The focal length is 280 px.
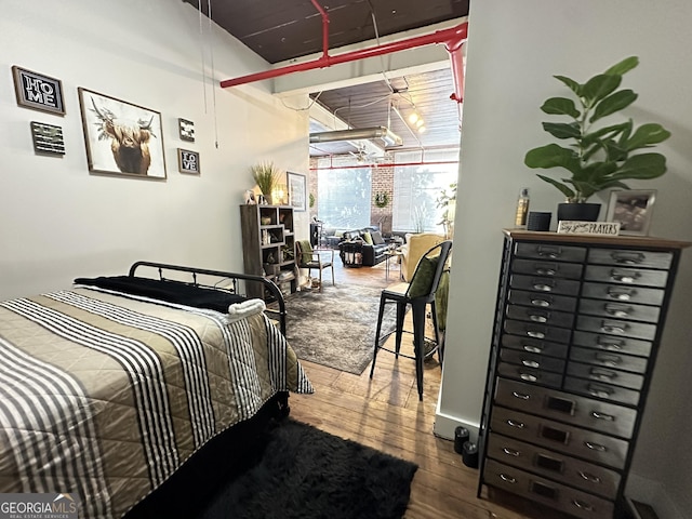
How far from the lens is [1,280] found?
1.77m

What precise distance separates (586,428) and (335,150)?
25.9 ft

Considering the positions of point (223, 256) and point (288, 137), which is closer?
point (223, 256)

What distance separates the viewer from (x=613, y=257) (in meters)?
0.97

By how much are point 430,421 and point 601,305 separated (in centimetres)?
122

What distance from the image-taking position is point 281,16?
2.76 m

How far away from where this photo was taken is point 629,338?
0.98 meters

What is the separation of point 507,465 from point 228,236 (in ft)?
10.6

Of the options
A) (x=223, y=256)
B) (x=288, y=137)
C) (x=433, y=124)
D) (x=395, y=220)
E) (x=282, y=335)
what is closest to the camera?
(x=282, y=335)

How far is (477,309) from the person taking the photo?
4.88 feet

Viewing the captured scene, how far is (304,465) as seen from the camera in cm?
141

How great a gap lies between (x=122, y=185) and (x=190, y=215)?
0.65m

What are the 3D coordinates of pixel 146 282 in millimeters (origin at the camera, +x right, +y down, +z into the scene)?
(-1323, 154, 1859)

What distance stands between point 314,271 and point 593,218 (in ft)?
16.9

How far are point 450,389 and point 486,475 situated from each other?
413 millimetres

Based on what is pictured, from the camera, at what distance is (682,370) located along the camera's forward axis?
116 cm

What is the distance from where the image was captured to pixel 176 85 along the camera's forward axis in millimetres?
2645

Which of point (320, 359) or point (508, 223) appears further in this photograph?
point (320, 359)

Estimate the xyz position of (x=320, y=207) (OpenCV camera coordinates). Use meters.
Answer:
(-0.91, -1.87, 10.00)

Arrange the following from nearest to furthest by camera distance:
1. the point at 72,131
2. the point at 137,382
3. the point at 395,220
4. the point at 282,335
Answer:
the point at 137,382, the point at 282,335, the point at 72,131, the point at 395,220

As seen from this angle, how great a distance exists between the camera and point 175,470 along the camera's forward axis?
1046 mm

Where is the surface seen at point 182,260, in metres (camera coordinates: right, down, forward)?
(-1.65, 0.01, 2.83)

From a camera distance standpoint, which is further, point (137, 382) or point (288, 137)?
point (288, 137)
